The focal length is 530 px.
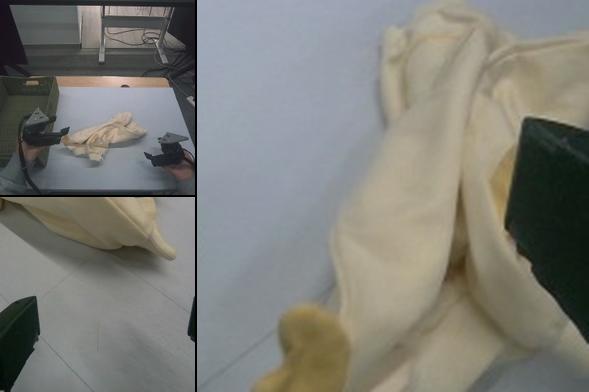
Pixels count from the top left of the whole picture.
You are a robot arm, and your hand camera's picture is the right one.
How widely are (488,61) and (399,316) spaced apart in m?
0.16

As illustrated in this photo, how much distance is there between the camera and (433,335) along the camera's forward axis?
9.43 inches

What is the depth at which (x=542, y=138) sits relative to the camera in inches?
4.22

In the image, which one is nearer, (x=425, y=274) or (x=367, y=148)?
(x=425, y=274)

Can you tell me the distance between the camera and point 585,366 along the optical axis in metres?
0.27

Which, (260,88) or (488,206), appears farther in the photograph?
(260,88)

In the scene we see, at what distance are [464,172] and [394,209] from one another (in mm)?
38

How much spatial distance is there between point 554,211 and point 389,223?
0.395 ft

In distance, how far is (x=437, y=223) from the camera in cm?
22.1

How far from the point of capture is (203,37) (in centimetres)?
37.0

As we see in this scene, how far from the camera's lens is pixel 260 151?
1.031 feet

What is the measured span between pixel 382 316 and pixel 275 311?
80mm

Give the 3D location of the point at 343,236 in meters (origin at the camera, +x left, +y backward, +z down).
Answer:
(0.021, -0.215, 0.017)

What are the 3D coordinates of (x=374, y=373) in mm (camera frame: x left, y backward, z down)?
(8, -205, 70)

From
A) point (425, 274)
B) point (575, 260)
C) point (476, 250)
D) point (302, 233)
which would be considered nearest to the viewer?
point (575, 260)

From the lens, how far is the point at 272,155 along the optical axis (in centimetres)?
31.3

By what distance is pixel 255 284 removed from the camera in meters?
0.26
